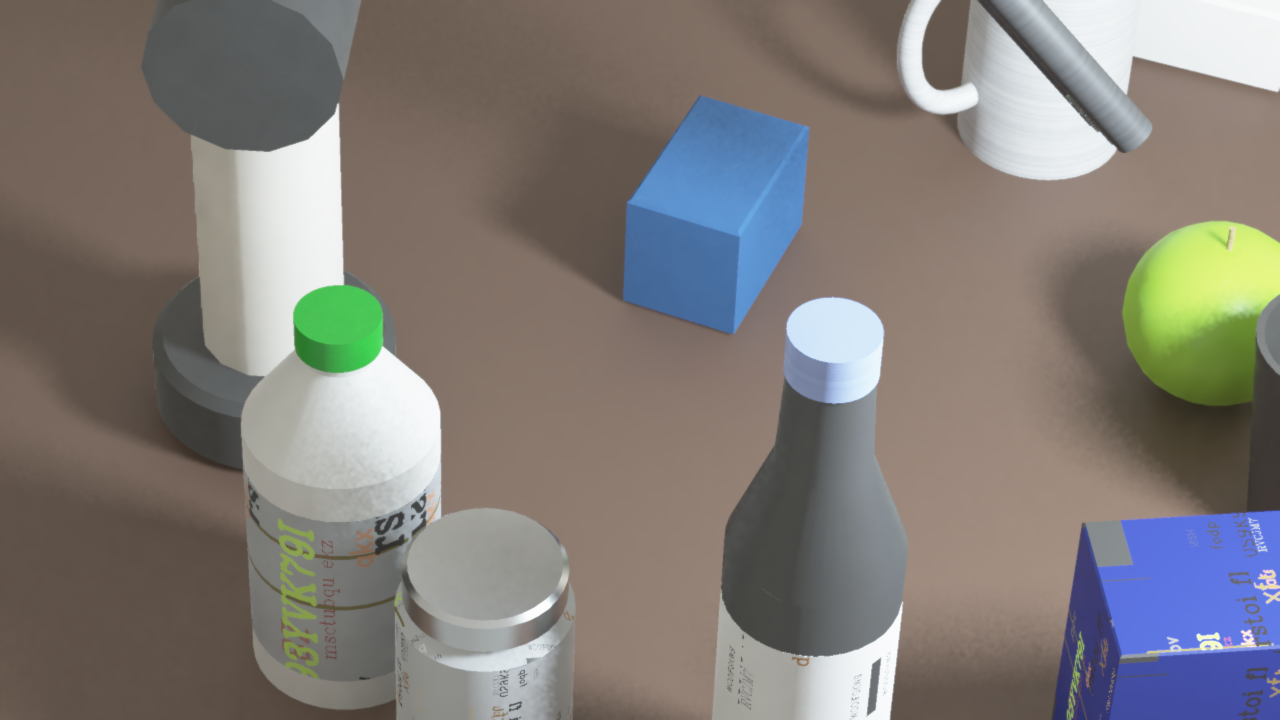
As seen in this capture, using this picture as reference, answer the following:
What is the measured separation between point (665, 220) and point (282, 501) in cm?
25.3

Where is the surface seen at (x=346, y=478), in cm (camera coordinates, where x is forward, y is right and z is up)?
(128.5, -9.9, -4.0)

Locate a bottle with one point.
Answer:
(335, 501)

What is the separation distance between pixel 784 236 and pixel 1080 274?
0.400 feet

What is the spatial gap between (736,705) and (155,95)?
298 millimetres

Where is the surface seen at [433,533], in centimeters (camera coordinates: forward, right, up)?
(127.9, -7.0, -5.8)

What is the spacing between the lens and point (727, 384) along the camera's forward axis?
58.76 inches

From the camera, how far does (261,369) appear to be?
143.4 centimetres

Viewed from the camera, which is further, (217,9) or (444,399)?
(444,399)

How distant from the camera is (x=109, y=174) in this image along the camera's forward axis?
1574 mm

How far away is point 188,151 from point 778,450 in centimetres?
46.4

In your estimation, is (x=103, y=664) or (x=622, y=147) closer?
(x=103, y=664)

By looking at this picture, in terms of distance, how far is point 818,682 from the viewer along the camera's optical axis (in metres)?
1.239

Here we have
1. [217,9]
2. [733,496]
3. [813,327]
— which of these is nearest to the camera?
[813,327]

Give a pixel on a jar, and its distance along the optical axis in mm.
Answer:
(484, 621), 1250 mm

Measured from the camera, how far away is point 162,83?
1.329 m

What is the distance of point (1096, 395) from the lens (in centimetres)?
149.5

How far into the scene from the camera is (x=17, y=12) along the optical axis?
1.652 m

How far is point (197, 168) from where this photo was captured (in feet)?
4.546
